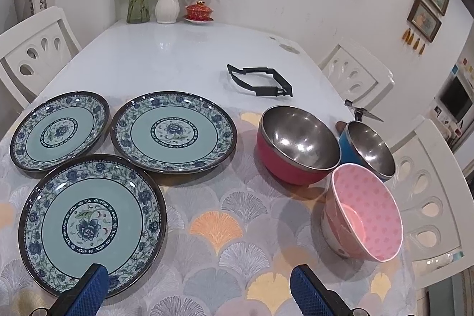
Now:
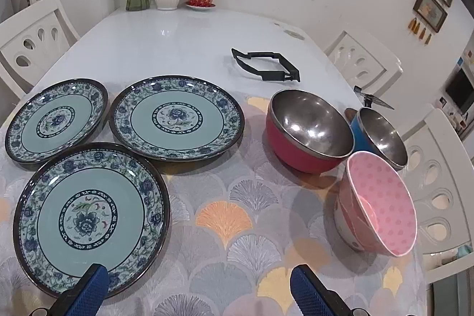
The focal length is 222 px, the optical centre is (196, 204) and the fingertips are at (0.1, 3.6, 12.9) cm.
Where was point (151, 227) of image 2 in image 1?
[149, 234]
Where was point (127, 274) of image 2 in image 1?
[126, 277]
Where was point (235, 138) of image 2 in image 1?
[228, 152]
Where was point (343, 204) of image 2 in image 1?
[329, 214]
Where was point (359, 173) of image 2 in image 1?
[346, 184]
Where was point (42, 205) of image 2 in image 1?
[46, 211]
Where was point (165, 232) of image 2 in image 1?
[161, 239]
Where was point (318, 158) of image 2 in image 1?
[305, 171]
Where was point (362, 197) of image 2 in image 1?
[348, 207]
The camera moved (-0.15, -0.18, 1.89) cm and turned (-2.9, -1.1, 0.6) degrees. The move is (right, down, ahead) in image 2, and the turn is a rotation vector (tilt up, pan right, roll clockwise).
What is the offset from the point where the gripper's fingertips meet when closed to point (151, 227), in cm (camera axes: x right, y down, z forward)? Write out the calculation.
In image 1: (149, 234)
Lens distortion: small
With the camera's turn undone = (149, 234) rotated by (2.9, 1.1, -0.6) degrees = (154, 223)
Disparity in y = 223 - 227 = -4 px, too small to triangulate
Estimated depth ≈ 20.7 cm
Right of the camera ≈ -4.2 cm
Down from the camera ≈ 2.3 cm
From the fingertips = (right, down, depth) - fingertips = (-4.2, 2.3, 20.7) - (0.1, 3.6, 12.9) = (-4.3, -1.3, 7.8) cm
Between the fingers? no
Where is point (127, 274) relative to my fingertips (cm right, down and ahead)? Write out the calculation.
In image 1: (126, 277)
Lens distortion: small
With the camera's turn undone = (126, 277) rotated by (2.9, 1.1, -0.6) degrees = (132, 265)
Disparity in y = 265 - 274 = -9 px, too small to triangulate
Estimated depth ≈ 18.2 cm
Right of the camera ≈ -6.1 cm
Down from the camera ≈ 6.2 cm
From the fingertips = (right, down, depth) - fingertips = (-6.1, 6.2, 18.2) - (0.1, 3.6, 12.9) = (-6.2, 2.6, 5.3) cm
Between the fingers? no
